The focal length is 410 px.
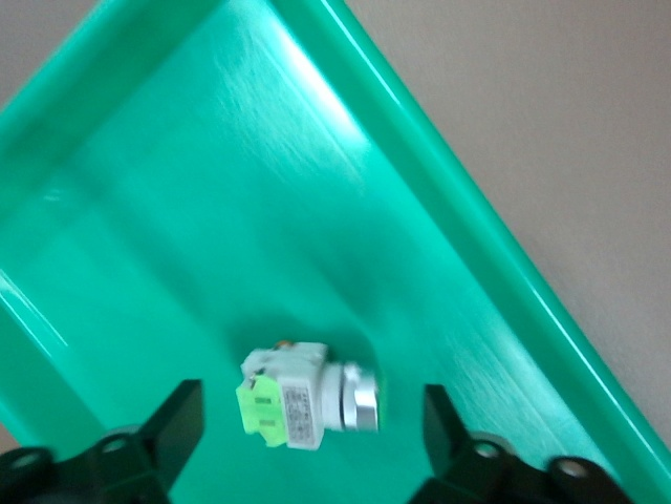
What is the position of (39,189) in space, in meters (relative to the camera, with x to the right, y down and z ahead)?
(-0.150, -0.034, 0.202)

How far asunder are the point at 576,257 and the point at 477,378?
71 mm

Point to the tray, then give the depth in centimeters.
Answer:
(211,210), 19.4 centimeters

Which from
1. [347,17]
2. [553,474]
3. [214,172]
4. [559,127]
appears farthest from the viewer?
[214,172]

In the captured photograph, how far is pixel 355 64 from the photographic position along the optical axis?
0.509ft

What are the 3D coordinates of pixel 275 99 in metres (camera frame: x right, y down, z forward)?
(-0.028, -0.070, 0.180)

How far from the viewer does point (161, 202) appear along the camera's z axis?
0.20 metres

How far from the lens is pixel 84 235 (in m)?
0.20

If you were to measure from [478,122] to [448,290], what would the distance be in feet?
0.24

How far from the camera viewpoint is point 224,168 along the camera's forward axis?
18.9 centimetres

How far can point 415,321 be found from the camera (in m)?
0.19

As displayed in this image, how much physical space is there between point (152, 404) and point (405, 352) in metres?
0.14

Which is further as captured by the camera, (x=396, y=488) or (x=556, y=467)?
(x=396, y=488)

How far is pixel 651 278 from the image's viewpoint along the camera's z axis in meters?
0.18

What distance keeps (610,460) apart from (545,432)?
31mm

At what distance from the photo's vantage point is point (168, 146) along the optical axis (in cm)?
19.1

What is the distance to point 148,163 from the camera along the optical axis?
0.635 ft

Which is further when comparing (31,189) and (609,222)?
(31,189)
